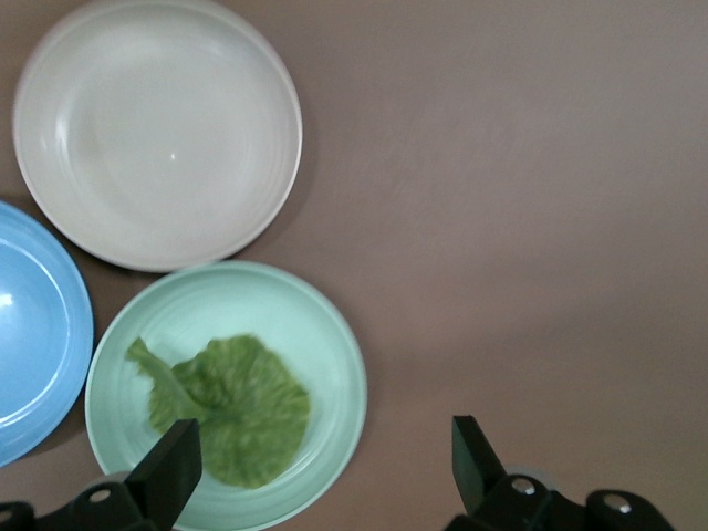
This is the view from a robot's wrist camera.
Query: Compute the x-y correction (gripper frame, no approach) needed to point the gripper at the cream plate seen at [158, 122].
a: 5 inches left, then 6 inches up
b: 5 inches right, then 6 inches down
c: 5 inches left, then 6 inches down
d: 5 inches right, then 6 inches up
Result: a: 5 inches left, then 6 inches up
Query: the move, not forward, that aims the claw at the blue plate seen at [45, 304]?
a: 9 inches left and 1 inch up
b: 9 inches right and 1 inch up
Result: a: 9 inches left and 1 inch up
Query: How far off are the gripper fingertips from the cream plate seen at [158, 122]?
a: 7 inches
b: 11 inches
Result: b: 11 inches
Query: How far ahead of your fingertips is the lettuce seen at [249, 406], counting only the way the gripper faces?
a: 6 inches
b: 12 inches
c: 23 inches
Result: a: 6 inches
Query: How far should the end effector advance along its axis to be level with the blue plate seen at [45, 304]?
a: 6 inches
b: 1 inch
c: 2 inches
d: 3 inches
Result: a: 6 inches
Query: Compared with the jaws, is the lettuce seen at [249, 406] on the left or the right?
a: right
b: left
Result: b: left
